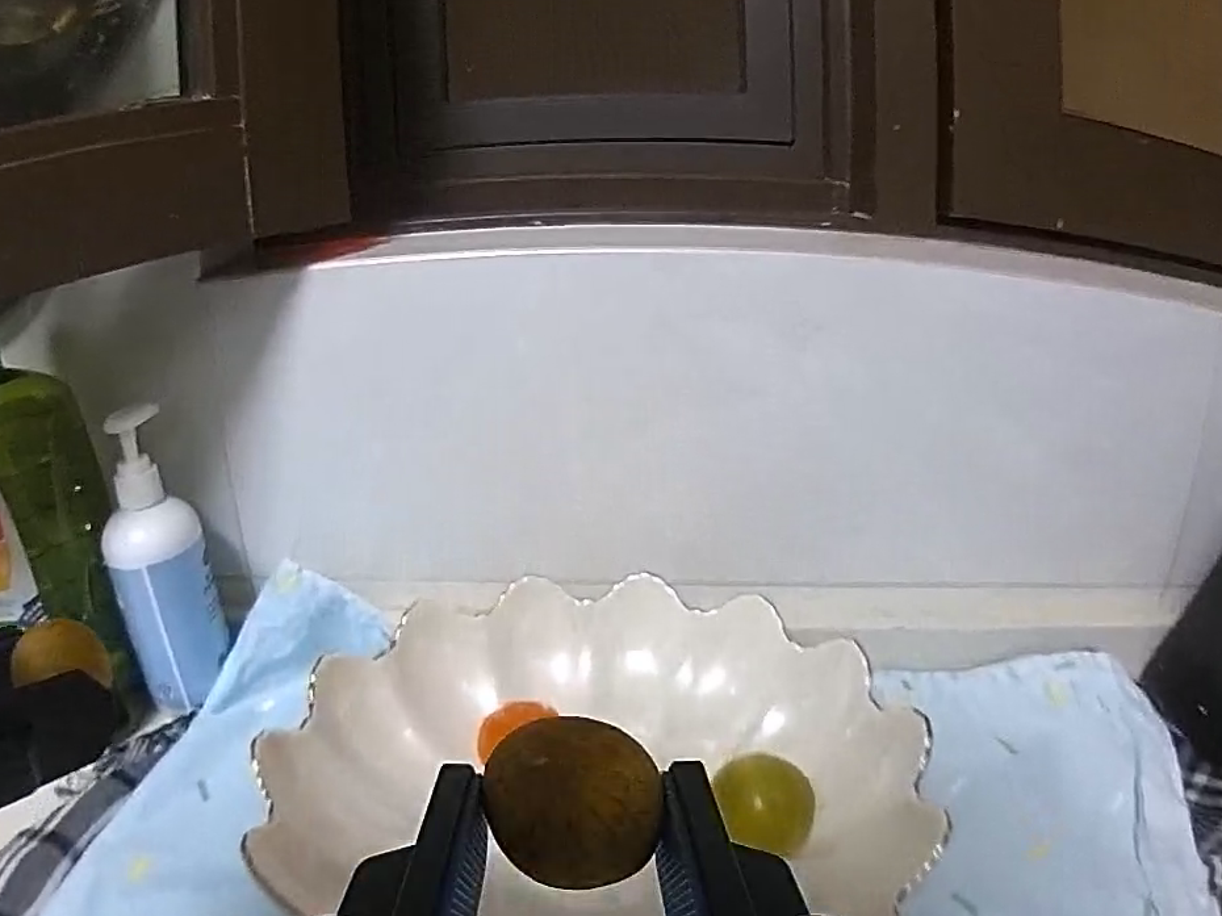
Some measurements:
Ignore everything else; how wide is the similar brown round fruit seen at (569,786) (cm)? About 2.5 cm.
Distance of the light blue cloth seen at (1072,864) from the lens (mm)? 314 mm.
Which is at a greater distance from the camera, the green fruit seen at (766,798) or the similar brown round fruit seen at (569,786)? The farther one is the green fruit.
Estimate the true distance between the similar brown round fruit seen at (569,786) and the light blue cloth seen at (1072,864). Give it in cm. It's about 33.6 cm.
